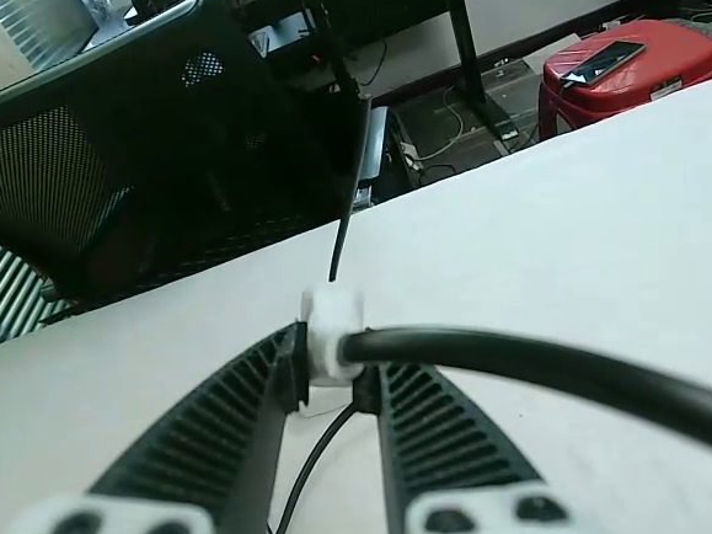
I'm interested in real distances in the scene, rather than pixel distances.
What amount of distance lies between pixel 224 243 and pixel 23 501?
18.84 inches

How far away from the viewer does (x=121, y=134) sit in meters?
0.667

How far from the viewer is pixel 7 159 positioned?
0.649m

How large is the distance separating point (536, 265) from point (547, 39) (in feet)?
6.885

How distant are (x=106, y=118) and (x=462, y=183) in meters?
0.432

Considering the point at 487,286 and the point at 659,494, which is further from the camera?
the point at 487,286

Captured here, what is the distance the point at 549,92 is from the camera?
4.292 feet

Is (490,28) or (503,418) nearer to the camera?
(503,418)

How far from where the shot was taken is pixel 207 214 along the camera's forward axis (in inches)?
30.95

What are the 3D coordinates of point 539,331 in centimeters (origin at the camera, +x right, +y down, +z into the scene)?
(10.9, 3.8, 33.0)

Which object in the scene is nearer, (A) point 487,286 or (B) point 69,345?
(A) point 487,286

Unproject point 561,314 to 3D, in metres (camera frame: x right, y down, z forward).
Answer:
(0.124, 0.028, 0.335)

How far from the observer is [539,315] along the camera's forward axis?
0.339m

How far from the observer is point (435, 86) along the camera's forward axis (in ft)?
7.344

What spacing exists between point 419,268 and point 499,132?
1594 millimetres

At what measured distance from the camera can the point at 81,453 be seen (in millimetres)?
380

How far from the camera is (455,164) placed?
1.818 m
